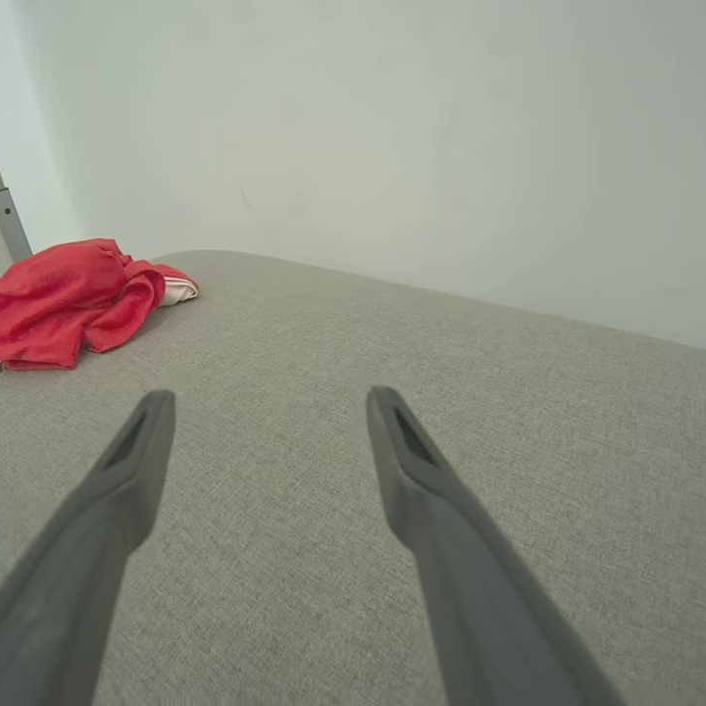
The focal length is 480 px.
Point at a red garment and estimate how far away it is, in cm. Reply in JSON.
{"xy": [75, 295], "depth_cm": 36.6}
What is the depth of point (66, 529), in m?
0.072
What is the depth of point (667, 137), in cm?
39.9
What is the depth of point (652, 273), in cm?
45.0
